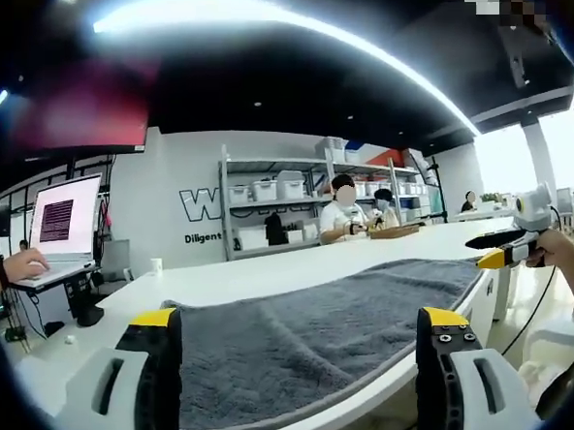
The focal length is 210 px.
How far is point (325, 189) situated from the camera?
338.9cm

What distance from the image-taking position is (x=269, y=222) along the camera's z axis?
2.900m

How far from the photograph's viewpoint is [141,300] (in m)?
0.450

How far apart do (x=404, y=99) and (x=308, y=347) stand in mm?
3870

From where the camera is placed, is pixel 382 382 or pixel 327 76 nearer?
pixel 382 382

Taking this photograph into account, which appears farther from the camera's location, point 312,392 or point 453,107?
point 453,107

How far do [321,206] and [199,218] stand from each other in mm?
1949

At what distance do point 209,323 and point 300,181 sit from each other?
8.264 feet

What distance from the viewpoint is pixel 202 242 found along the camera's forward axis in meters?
2.734

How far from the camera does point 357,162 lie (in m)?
3.290

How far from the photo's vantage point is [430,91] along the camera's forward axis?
6.800 feet

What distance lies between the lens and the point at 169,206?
2.581 meters

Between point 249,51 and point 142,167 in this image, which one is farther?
point 142,167

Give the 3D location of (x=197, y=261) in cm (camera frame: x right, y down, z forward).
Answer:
(-128.1, 64.2, 267.2)

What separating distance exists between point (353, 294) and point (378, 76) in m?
3.073

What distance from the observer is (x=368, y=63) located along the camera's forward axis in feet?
6.558

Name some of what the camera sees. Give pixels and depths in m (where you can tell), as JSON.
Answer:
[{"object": "grey towel", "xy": [312, 328], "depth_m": 0.273}, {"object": "white table", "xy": [273, 270]}]

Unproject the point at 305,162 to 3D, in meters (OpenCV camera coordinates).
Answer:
(0.271, -0.772, 2.922)
